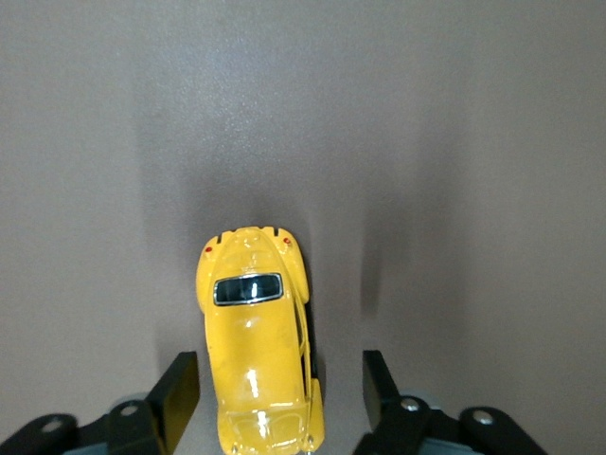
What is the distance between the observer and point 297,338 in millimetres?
153

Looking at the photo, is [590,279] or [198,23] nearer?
[198,23]

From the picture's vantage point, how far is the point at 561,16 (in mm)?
164

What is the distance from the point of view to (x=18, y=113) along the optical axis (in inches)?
6.21

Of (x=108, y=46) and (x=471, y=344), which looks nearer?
(x=108, y=46)

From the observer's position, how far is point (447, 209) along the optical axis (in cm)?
17.3

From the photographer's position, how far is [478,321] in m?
0.181

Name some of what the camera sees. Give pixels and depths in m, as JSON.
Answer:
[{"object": "car", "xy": [258, 332], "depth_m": 0.145}]

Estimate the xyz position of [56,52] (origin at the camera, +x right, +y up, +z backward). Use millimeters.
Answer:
(-107, 76, -156)

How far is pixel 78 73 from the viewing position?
157 millimetres

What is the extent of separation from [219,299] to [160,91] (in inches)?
3.69

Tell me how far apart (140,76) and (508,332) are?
21.2cm

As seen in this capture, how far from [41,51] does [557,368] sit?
28.5 centimetres

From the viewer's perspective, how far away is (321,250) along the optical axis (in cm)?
17.3

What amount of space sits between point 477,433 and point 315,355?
0.093m

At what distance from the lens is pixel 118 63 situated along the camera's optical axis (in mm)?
157

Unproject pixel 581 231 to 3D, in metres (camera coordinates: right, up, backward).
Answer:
(0.135, -0.001, -0.177)
